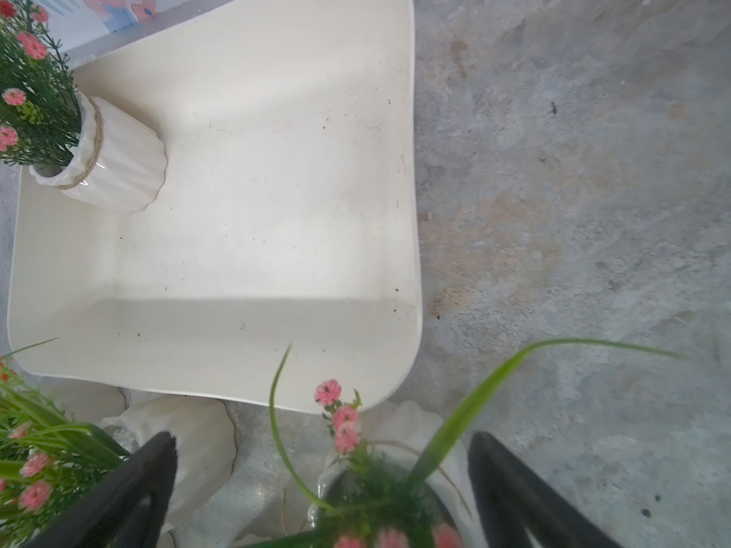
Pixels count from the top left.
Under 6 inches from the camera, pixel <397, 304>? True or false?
False
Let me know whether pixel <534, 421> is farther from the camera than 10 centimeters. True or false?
True
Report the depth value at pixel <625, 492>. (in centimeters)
I'd estimate 20.1 centimeters.
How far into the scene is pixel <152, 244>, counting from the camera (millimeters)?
Approximately 290 millimeters.
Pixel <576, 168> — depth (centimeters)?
I'd say 22.1 centimeters.
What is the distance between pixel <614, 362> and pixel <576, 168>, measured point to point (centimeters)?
approx 11.7 centimeters
